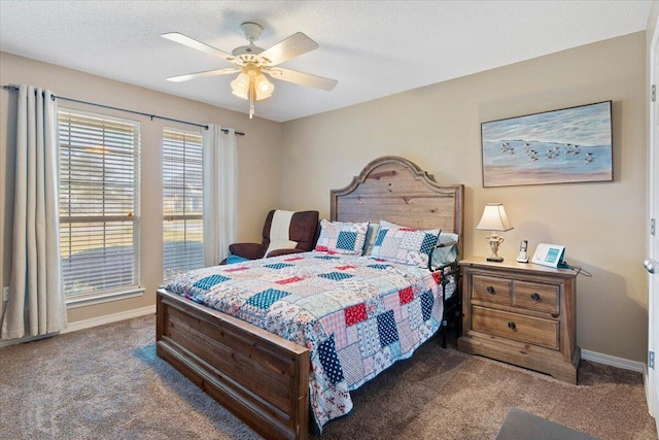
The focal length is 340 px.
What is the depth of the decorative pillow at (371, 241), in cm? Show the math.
Edge pixels: (374, 223), (366, 255)
Real size: about 35.8 cm
Size in the image = sqrt((374 - 366)^2 + (255 - 223)^2) = 33 px
Distance from the camera = focal length * real size / size in the image = 340 * 35.8 / 33 = 368.8 cm
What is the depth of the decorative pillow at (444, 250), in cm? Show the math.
Edge pixels: (444, 232), (444, 266)
Real size: about 32.1 cm
Size in the image = 266 - 232 = 34 px
Distance from the camera = focal length * real size / size in the image = 340 * 32.1 / 34 = 321.0 cm
